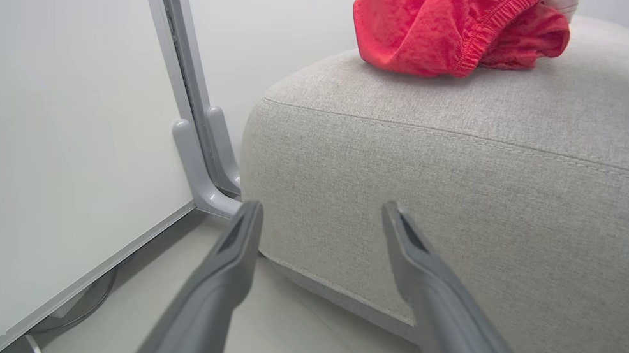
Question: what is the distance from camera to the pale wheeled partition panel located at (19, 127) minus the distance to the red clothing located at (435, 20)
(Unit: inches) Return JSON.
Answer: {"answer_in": 4.8}

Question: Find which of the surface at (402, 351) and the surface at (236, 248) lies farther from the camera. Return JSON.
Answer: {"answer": "surface at (402, 351)"}

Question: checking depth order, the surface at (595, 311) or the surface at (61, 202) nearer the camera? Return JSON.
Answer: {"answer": "surface at (595, 311)"}

